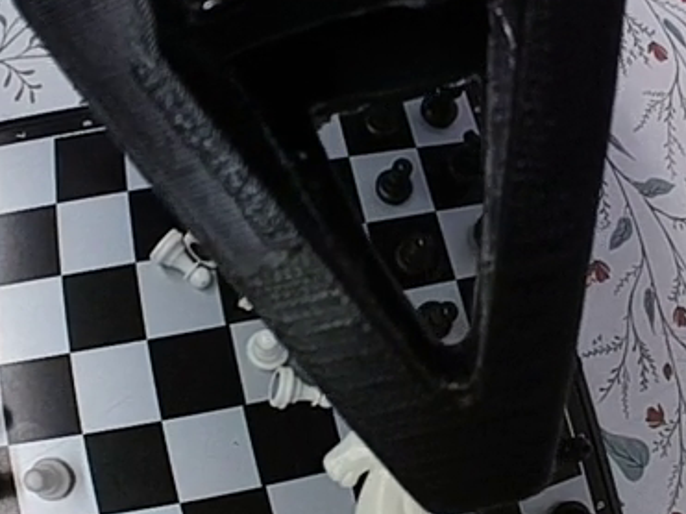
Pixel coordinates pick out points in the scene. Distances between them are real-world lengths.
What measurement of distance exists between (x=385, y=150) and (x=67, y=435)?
17.7 cm

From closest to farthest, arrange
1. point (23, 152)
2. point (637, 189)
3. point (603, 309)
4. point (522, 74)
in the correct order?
point (522, 74), point (23, 152), point (603, 309), point (637, 189)

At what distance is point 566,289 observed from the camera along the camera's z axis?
6.0 cm

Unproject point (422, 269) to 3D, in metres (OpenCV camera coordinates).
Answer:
(0.032, 0.005, 0.256)

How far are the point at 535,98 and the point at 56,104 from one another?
0.910ft

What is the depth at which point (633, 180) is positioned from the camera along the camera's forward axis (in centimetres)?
31.1

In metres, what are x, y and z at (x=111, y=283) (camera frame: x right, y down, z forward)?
(-0.091, 0.011, 0.238)

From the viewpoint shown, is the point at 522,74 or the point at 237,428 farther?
the point at 237,428

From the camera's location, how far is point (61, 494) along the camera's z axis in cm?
20.6

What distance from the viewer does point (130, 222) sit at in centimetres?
24.7

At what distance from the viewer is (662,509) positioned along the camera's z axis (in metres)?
0.256

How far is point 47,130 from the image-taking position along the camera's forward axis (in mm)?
254

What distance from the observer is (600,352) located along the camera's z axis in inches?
10.90

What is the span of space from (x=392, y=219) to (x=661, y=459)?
0.172 metres

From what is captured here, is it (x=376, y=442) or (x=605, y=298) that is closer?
(x=376, y=442)

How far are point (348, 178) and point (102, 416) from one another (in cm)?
14.0

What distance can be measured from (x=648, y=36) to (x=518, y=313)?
0.368 m

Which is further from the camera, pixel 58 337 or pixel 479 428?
pixel 58 337

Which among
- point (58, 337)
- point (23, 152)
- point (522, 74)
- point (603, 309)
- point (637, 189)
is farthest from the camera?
point (637, 189)

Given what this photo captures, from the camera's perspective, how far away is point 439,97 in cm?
28.1

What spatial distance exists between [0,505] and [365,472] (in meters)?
0.187

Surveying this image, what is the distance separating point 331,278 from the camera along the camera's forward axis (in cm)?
6.2

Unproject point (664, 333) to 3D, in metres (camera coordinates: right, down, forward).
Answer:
(0.160, 0.040, 0.285)
